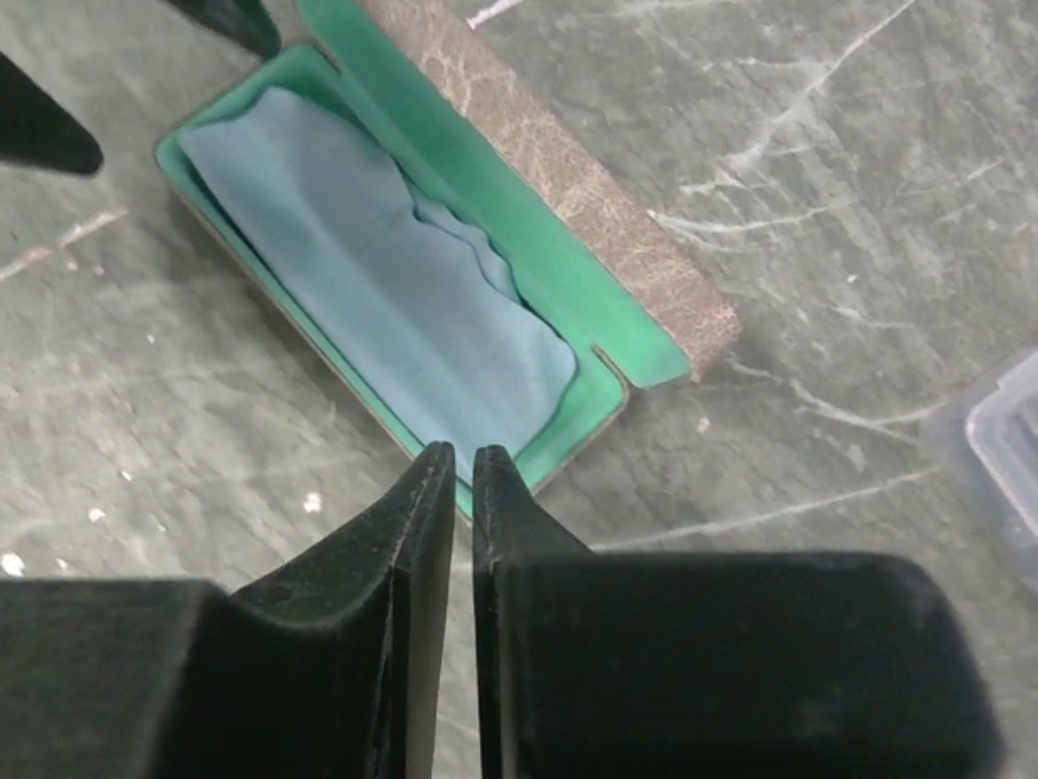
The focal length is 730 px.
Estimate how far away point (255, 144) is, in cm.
23.4
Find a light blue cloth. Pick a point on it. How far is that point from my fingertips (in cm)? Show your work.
Where the fingertips would meet: pixel (465, 463), depth ≈ 14.9 cm
Light blue cloth: pixel (393, 272), depth ≈ 23.6 cm
Forward = object depth − fingertip depth = 23.6 − 14.9 = 8.7 cm
Right of the fingertips ≈ -2.6 cm
Down from the fingertips ≈ -5.0 cm
Total distance = √(forward² + right² + down²) = √(8.7² + (-2.6)² + (-5.0)²) = 10.4 cm
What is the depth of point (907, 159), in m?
0.26
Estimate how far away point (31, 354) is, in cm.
23.5
